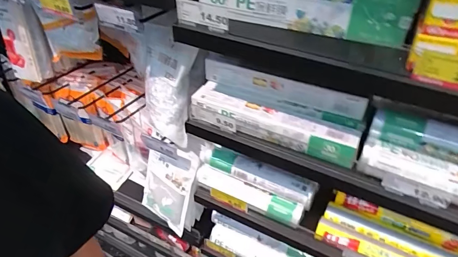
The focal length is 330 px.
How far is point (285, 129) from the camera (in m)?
0.595
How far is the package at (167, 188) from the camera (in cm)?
87.7
